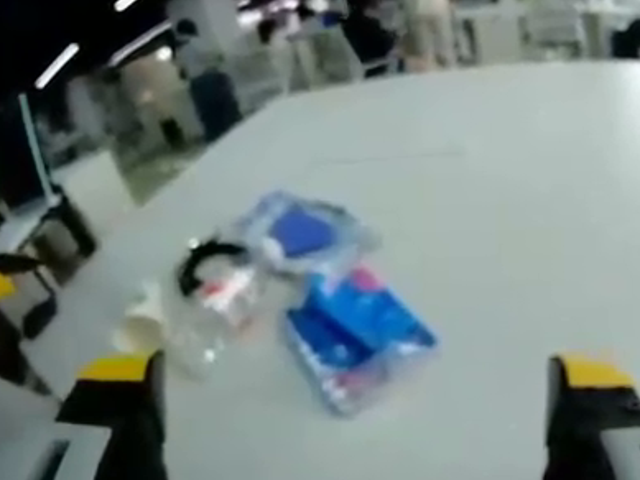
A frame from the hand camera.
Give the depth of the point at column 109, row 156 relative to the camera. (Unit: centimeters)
190.1 cm
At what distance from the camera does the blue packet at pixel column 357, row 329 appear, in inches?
11.0 in
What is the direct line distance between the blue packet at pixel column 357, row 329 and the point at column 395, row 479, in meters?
0.127 m
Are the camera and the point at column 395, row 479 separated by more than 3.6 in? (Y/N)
Y
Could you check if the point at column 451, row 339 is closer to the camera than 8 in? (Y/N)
N
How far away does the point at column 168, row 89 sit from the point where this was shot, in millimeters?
4562 mm
